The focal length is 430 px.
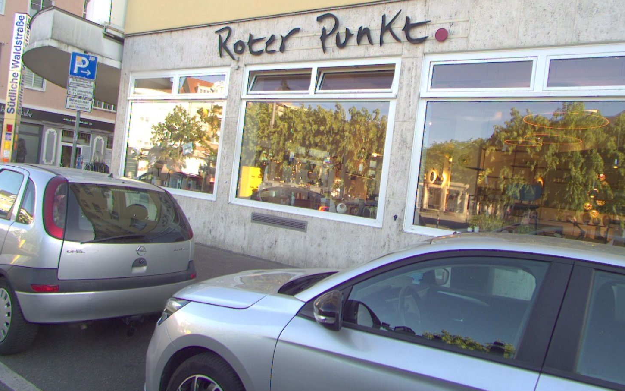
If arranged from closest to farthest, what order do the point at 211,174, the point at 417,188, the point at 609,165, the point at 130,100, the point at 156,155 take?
the point at 417,188 < the point at 211,174 < the point at 130,100 < the point at 156,155 < the point at 609,165

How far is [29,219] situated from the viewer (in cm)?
371

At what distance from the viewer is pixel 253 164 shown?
8.74m

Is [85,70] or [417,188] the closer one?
[417,188]

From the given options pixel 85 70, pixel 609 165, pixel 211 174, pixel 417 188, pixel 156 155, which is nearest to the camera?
pixel 417 188

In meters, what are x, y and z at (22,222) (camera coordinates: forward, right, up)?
(3.39, -2.23, -0.20)

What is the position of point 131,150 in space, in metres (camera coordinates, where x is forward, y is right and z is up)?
(10.49, -4.36, 1.04)

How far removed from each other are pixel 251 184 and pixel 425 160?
3.67 meters

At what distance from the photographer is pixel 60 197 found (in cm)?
347

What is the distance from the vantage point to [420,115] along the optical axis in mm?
6352

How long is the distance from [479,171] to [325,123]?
24.0 feet

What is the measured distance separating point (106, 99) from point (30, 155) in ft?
39.5

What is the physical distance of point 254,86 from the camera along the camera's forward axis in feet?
27.4

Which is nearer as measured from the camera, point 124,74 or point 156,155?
point 124,74

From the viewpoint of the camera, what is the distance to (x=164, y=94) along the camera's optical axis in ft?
36.6

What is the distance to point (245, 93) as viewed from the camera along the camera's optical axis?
834cm

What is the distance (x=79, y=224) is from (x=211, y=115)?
13.2 metres

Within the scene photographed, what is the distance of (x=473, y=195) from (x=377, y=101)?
5540mm

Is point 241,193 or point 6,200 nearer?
point 6,200

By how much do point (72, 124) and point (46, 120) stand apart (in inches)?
48.9

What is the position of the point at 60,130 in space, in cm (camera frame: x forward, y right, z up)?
(2520, -1445, 358)

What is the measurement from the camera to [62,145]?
25301mm

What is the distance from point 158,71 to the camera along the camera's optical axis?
980 centimetres
